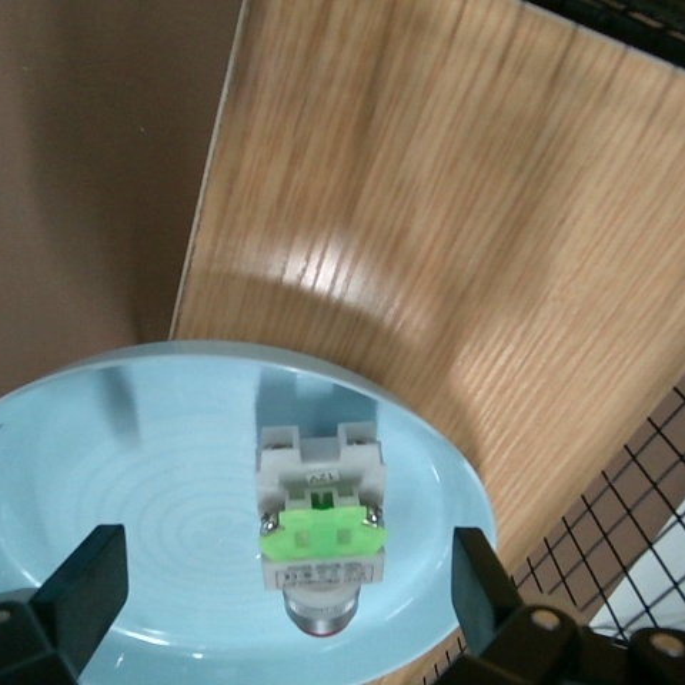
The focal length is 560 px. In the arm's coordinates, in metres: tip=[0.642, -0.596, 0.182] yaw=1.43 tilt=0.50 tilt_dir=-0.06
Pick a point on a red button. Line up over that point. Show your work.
Red button: pixel (321, 537)
Going straight down, the gripper lands at: (289, 557)
Gap right in the image ≈ 0.009 m
Gap up in the image ≈ 0.011 m
Image right, in the arm's axes = (cos(yaw), sin(yaw)) = (cos(1.43), sin(1.43)) = (0.140, 0.990)
Image up, in the arm's axes = (-sin(yaw), cos(yaw)) = (-0.990, 0.140)
Move = gap right × image right + gap up × image up = 0.009 × (0.140, 0.990) + 0.011 × (-0.990, 0.140) = (-0.010, 0.010) m
Goal = tip + move = (0.642, -0.596) + (-0.010, 0.010) = (0.632, -0.586) m
Distance to move = √((-0.010)² + 0.010²) = 0.014 m
Lined up before the move (within 0.02 m)? 0.014 < 0.02, so yes
